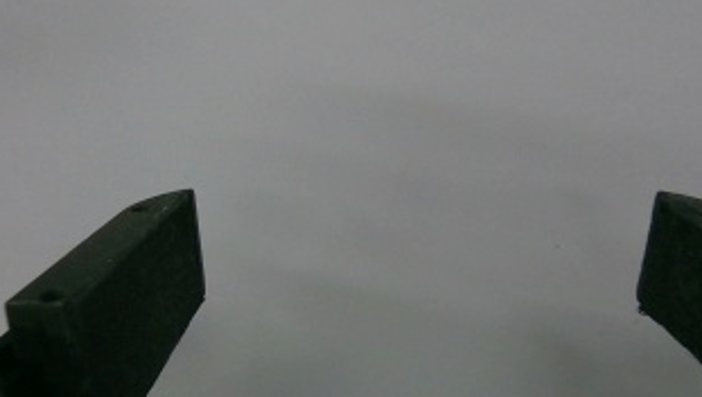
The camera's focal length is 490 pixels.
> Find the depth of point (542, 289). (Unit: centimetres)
11.8 cm, roughly.
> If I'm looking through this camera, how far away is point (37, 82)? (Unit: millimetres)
Roughly 165 mm.
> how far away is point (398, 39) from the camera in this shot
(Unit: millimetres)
Somewhere near 172 mm.
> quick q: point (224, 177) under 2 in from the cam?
No.
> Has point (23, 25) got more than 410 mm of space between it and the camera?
No.
